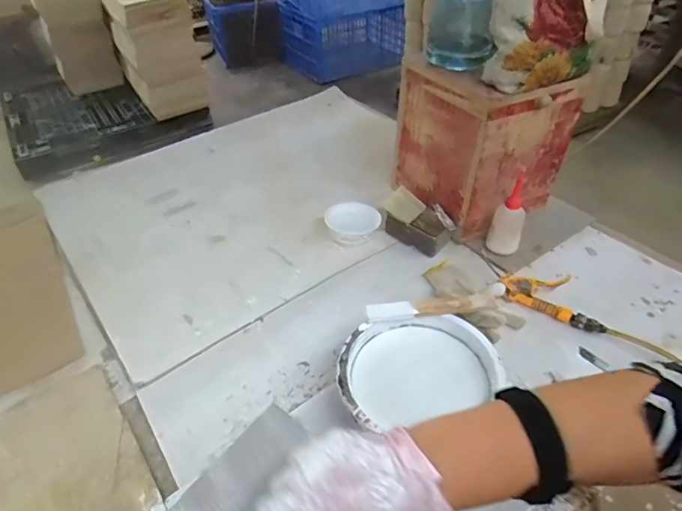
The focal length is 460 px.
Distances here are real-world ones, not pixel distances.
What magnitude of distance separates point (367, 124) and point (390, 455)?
1.120 metres

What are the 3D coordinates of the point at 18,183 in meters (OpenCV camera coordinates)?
(-1.616, -0.359, 2.295)

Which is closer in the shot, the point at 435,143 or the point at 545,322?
the point at 545,322

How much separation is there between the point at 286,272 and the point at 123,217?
43.3 centimetres

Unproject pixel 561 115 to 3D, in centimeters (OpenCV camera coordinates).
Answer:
(41.2, -26.1, 85.6)

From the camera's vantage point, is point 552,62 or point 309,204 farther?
point 309,204

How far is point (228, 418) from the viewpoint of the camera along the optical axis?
68.8cm

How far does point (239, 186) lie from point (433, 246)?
1.728ft

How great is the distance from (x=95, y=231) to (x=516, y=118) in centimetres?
88.3

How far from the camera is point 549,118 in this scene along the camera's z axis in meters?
0.853

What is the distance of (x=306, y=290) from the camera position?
2.805 feet

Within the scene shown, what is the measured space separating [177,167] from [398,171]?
58.1 centimetres

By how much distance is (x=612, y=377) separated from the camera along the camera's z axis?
0.333 m

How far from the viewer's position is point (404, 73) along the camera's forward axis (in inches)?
36.94

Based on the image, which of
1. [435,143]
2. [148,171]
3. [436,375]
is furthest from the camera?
[148,171]

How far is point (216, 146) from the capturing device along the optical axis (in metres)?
1.294

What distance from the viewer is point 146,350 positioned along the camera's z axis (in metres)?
0.758

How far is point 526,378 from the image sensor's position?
72.0 centimetres

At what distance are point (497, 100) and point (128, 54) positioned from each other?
2.429 m

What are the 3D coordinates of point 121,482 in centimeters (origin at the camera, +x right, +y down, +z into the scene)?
(-29.3, 30.4, 61.2)

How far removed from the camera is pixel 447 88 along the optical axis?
2.710ft

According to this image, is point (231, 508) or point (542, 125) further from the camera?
point (542, 125)

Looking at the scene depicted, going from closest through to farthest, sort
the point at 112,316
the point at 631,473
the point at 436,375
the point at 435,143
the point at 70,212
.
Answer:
1. the point at 631,473
2. the point at 436,375
3. the point at 112,316
4. the point at 435,143
5. the point at 70,212
